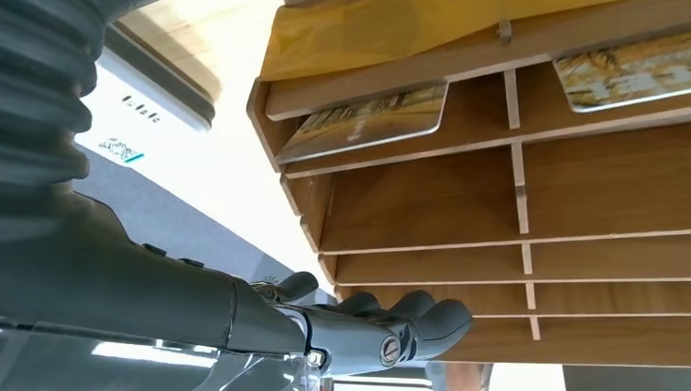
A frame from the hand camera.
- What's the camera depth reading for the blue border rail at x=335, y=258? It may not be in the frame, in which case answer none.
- none
